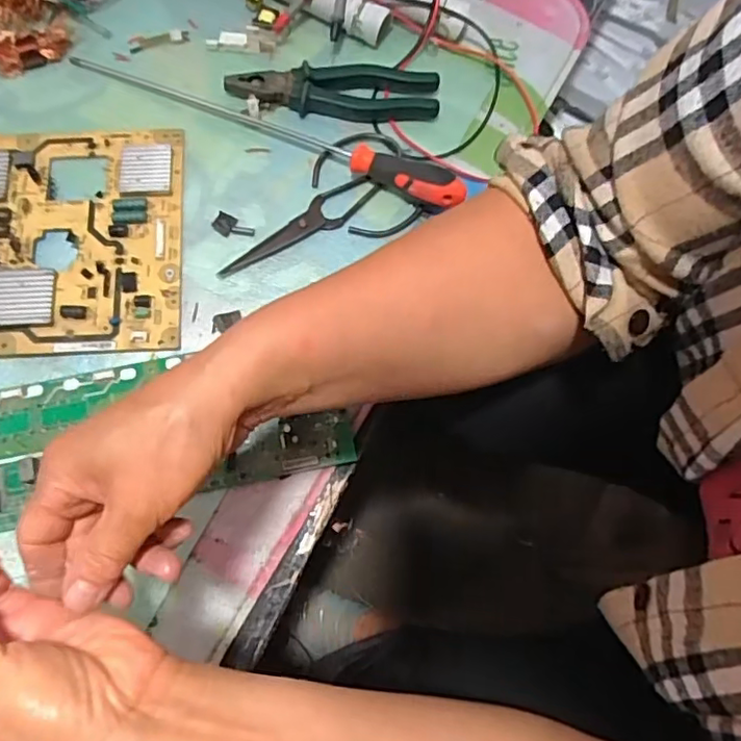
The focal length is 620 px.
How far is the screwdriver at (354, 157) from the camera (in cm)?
55.6
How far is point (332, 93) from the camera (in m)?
0.562
